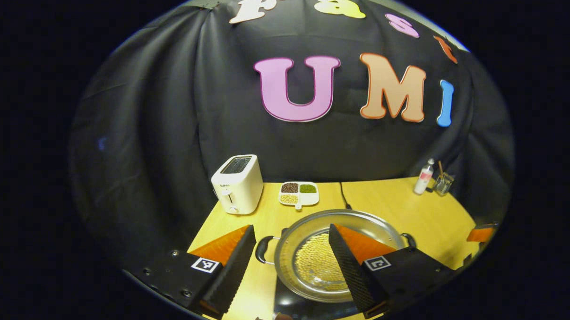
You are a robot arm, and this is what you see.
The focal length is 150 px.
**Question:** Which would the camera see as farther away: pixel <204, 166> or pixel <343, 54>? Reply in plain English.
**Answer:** My answer is pixel <204, 166>.

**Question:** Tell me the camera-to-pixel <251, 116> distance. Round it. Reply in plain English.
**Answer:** Estimated at 53 cm.

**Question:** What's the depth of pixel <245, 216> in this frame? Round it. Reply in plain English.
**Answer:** The camera is 46 cm from pixel <245, 216>.

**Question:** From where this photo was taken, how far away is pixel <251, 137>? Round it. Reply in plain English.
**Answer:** The camera is 57 cm from pixel <251, 137>.

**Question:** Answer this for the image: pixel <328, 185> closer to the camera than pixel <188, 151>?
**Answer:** no

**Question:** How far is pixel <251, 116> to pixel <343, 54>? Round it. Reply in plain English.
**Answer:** About 43 cm, straight-line.

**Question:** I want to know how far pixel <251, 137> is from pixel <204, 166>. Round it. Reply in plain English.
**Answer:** 27 cm

